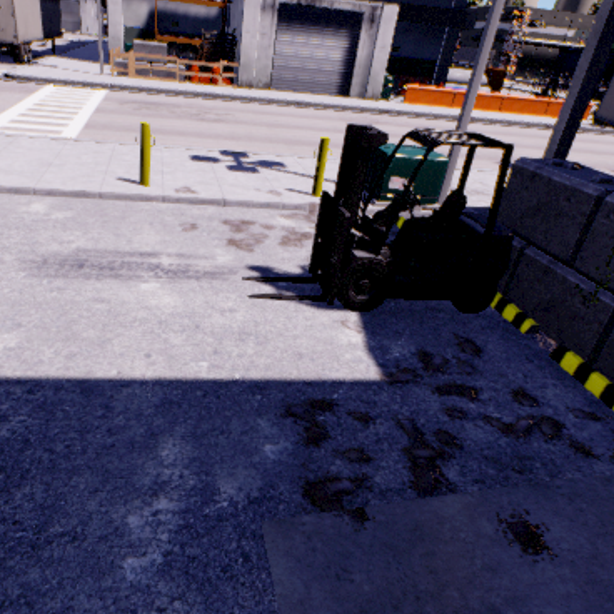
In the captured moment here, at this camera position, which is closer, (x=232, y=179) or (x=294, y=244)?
(x=294, y=244)

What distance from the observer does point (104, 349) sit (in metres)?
5.68

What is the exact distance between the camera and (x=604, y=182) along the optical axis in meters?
7.63

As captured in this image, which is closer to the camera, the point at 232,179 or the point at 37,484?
the point at 37,484

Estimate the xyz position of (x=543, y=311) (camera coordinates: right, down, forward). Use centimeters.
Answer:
(319, 14, 793)

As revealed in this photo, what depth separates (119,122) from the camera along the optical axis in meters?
19.9

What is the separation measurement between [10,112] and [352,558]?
2083 centimetres

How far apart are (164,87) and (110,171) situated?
64.6 ft

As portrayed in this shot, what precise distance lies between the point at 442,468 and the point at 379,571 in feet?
5.01

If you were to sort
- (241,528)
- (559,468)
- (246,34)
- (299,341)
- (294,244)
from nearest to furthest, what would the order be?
1. (241,528)
2. (559,468)
3. (299,341)
4. (294,244)
5. (246,34)

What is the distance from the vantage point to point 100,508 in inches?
144

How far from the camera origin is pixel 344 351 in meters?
6.50

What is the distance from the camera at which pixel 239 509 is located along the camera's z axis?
154 inches

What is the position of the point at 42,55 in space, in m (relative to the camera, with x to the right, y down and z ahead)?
(-21.30, -19.63, 43.77)

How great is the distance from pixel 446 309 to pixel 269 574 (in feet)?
18.0

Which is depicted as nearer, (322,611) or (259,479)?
(322,611)

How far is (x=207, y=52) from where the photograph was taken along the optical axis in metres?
35.7

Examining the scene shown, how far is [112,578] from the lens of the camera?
3.15m

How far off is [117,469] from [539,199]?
687 cm

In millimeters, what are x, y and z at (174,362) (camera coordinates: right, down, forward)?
(-1466, 625, 5662)

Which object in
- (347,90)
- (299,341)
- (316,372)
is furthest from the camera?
(347,90)

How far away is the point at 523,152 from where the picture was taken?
2512 cm

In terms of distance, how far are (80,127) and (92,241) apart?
37.5 feet
